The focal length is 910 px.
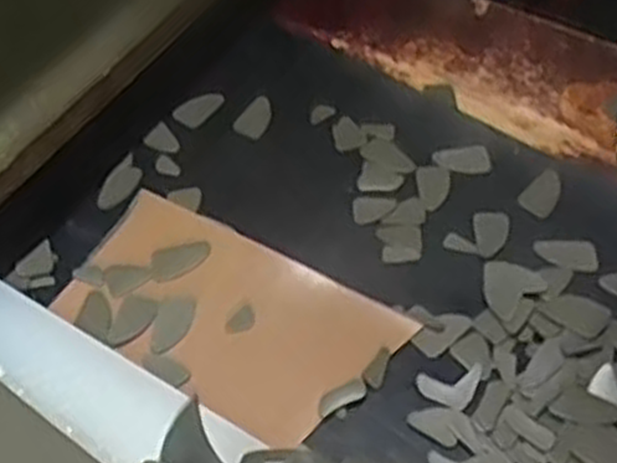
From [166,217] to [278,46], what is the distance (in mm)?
180

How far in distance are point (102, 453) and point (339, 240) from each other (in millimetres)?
213

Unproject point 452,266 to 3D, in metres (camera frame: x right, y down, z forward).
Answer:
(0.088, 0.021, 0.565)

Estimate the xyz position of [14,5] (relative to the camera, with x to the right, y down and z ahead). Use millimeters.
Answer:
(-153, -118, 464)

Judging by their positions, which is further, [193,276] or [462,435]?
[193,276]

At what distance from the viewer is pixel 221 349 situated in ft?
1.700

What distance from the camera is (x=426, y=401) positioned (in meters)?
0.508

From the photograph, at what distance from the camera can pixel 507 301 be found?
54.7cm

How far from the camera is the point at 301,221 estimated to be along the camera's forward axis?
58.7cm

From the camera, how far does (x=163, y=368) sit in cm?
51.1

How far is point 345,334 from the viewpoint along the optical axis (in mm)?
529

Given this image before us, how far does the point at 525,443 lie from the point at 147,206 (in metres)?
0.264

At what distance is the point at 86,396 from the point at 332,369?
139 millimetres

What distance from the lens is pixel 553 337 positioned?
52.7 cm

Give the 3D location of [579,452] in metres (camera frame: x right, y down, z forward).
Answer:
(0.140, 0.115, 0.483)

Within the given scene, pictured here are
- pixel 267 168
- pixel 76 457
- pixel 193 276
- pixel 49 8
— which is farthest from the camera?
pixel 267 168

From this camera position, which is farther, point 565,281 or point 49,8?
point 565,281

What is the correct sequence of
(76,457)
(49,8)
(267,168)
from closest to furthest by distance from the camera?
1. (76,457)
2. (49,8)
3. (267,168)

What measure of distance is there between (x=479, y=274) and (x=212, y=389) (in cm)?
17.7

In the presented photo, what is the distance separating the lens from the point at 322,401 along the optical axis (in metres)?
0.503

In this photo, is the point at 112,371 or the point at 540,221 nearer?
the point at 112,371

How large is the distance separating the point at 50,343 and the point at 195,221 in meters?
0.128

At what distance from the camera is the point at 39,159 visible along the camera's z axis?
50.4 cm
